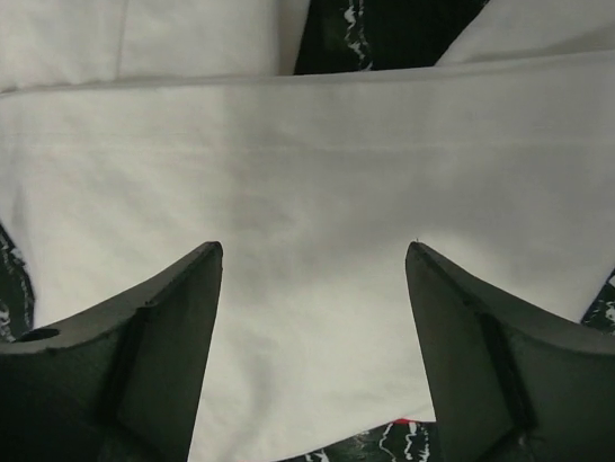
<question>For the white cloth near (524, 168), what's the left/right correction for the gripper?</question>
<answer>It's 79 millimeters to the right.</answer>
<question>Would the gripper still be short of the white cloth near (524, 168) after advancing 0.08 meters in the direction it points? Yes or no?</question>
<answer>No</answer>
